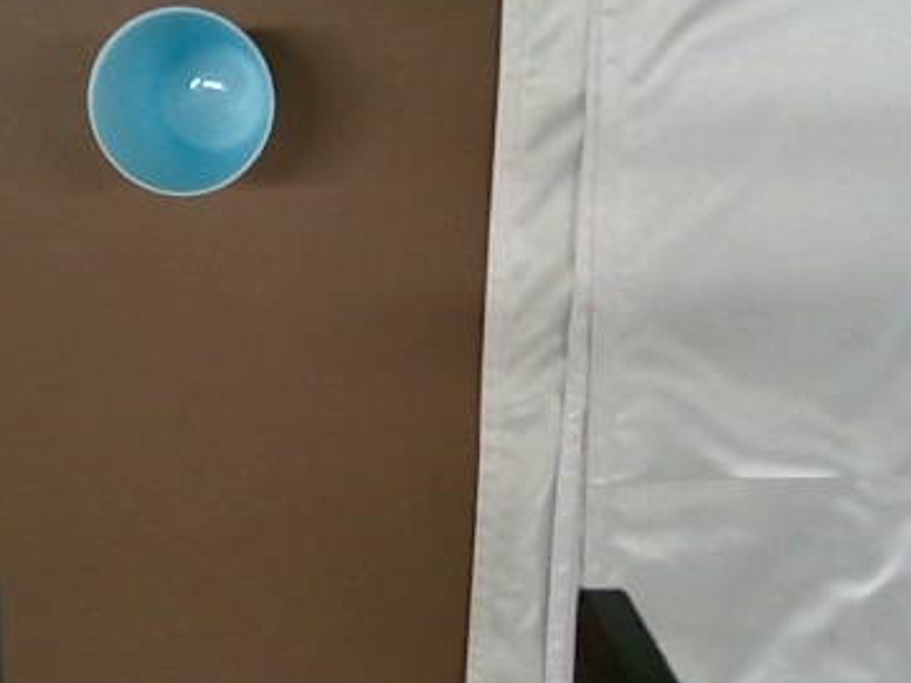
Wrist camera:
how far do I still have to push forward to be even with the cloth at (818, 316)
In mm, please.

approx. 328 millimetres

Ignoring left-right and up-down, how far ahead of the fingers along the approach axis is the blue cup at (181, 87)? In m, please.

approx. 0.326 metres

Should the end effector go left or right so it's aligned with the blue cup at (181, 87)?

left

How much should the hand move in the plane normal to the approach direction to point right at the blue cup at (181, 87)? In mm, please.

left: 72 millimetres, then up: 119 millimetres

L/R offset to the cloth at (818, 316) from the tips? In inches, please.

right: 9.6 inches

